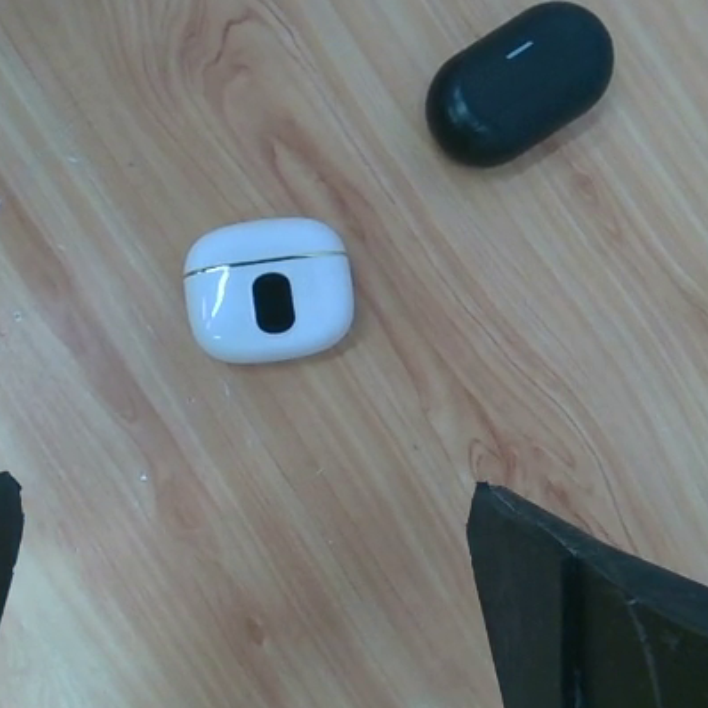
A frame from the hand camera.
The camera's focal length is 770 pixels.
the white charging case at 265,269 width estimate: 2.1 in.
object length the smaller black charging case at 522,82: 2.6 in.
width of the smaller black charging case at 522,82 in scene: 1.5 in.
